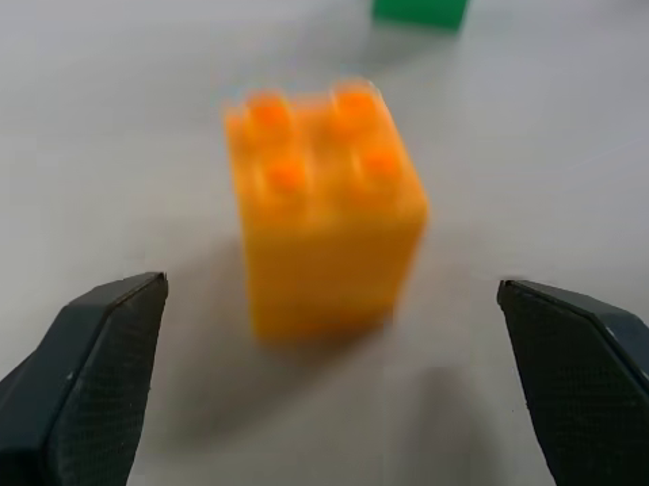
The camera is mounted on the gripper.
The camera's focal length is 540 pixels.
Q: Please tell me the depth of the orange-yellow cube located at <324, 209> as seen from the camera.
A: 9.0 centimeters.
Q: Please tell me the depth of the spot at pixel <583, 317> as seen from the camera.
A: 7.5 centimeters.
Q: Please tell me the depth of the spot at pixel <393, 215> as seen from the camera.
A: 9.1 centimeters.
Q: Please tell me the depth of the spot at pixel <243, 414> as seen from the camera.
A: 10.1 centimeters.
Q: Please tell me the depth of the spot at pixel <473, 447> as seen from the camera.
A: 9.8 centimeters.
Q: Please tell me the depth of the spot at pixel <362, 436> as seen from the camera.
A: 10.0 centimeters.
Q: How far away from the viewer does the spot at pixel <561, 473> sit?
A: 7.9 centimeters.
